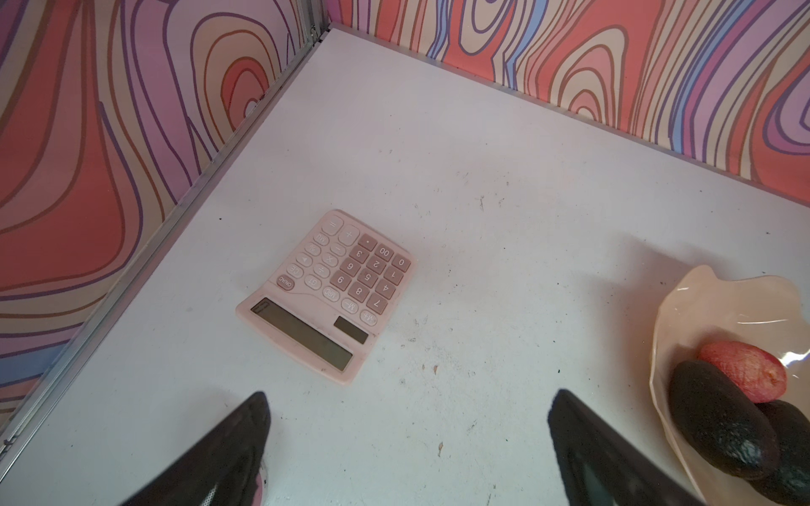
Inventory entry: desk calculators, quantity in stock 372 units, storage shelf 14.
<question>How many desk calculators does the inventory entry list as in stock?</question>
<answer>The entry lists 372 units in stock.</answer>
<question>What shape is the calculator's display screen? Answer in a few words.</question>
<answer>A long, narrow rectangle</answer>
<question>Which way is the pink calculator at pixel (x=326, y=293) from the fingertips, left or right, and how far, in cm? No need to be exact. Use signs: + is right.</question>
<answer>-8</answer>
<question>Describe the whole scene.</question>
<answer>A pale, slightly marked work surface holds a calculator and, at the right edge, a wavy-rimmed bowl with dark oval items and a red one inside. Panels with a colourful swirling pattern stand along the back and left sides. Two dark gripper fingers reach in from the bottom of the view.</answer>
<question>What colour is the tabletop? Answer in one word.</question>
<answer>White</answer>
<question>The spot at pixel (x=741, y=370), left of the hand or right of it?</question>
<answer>right</answer>
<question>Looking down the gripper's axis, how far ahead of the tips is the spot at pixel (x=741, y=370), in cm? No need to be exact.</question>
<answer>13</answer>
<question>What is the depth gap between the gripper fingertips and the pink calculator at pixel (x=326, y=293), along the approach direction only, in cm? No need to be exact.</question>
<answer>17</answer>
